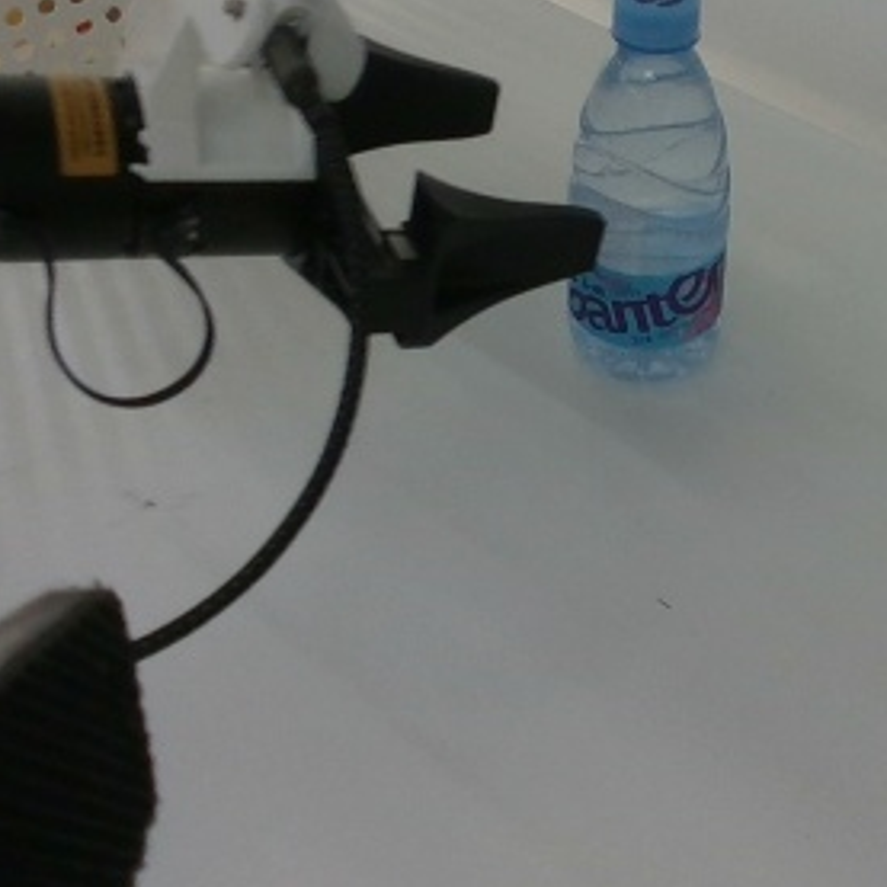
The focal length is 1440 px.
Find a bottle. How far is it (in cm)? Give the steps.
Location: (651, 129)
Endpoints: (571, 179), (728, 179)
Size in the image = 728 - 571 = 157 px
Physical size ≈ 6.1 cm
Depth = focal length * physical size / size in the image = 1440 * 6.1 / 157 = 55.9 cm
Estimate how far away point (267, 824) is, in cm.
44.0
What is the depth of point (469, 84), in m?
0.522
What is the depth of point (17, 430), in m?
0.567
